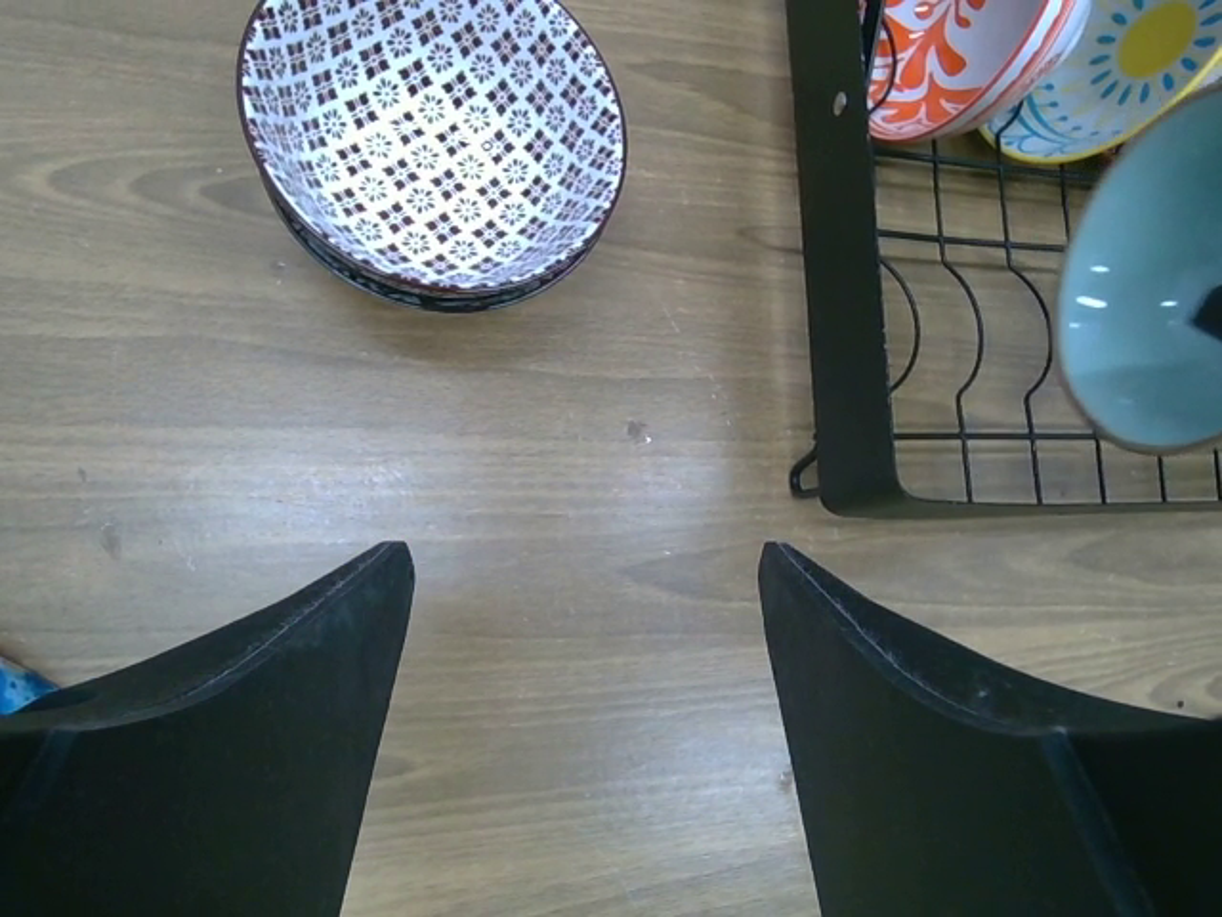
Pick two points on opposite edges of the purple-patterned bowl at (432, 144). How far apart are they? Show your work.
Actual size ≈ 11.3 cm
Opposite edges: (252, 156), (625, 156)
Size in pixels = 625 − 252 = 373 px
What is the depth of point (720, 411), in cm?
31.6
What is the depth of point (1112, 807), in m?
0.049
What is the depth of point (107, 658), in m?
0.249
